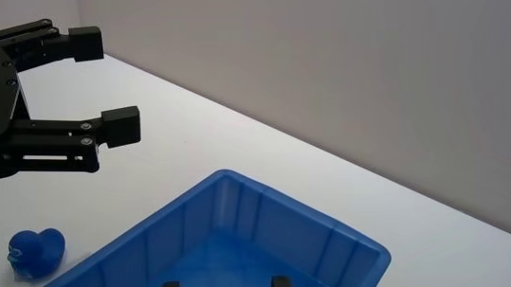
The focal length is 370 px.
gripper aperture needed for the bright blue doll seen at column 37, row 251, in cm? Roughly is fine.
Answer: 5 centimeters.
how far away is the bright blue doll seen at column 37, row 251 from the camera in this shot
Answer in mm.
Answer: 334 millimeters.
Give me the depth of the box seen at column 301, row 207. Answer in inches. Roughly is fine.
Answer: 14 inches.
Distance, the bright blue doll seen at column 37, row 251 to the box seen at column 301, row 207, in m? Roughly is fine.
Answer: 0.24 meters.
